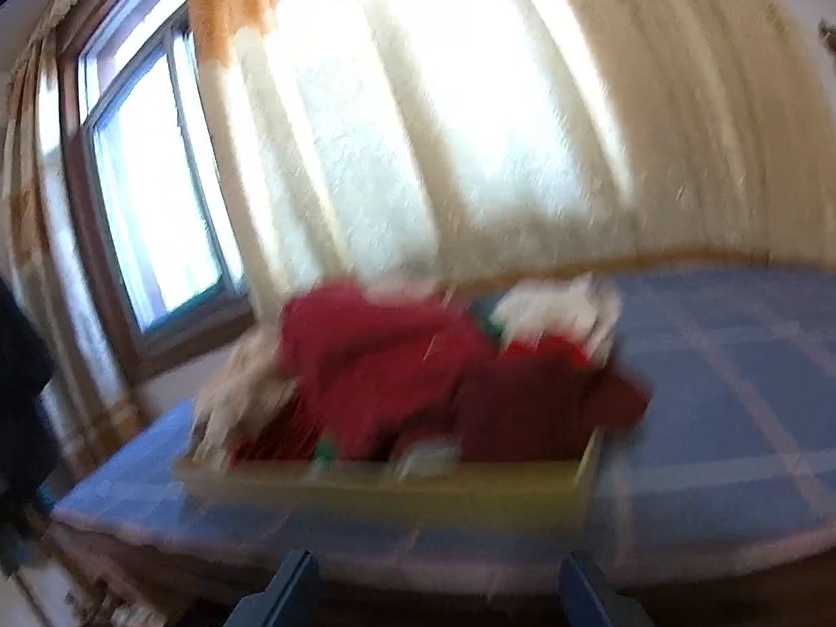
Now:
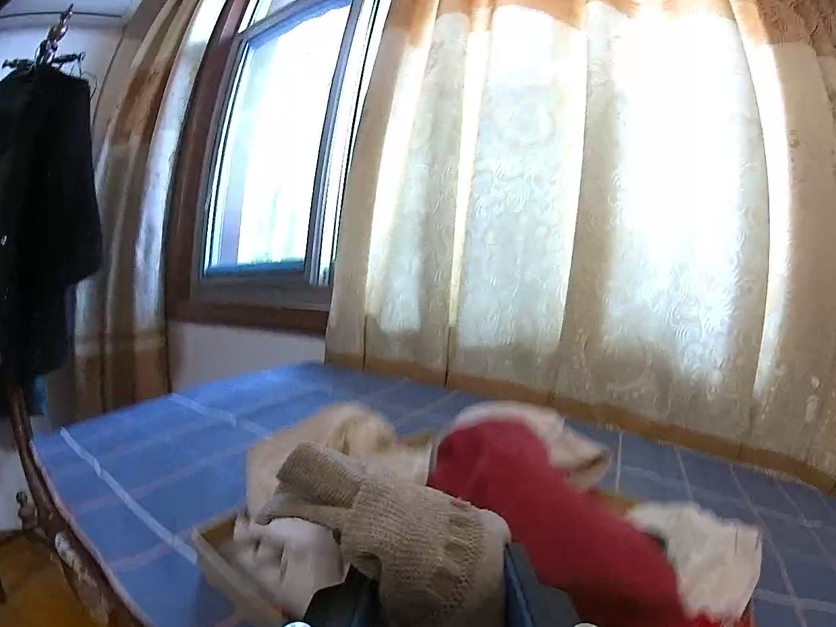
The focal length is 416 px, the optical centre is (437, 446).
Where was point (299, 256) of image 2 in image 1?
[214, 279]
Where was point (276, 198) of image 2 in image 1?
[176, 242]
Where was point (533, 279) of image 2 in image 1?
[395, 202]
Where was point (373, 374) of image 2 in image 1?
hidden
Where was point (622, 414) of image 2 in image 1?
[519, 275]
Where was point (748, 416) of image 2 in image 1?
[630, 227]
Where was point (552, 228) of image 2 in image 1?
[391, 156]
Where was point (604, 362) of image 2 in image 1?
[482, 239]
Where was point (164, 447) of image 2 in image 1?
[152, 454]
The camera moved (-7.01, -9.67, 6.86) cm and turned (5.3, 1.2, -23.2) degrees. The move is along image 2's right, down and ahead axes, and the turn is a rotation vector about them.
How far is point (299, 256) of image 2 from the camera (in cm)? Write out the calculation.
Same point in image 1: (214, 279)
Lens distortion: too large to triangulate
Depth by eye ≈ 90.5 cm
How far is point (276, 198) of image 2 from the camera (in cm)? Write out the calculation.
Same point in image 1: (176, 242)
Lens distortion: too large to triangulate
Depth by eye ≈ 89.5 cm
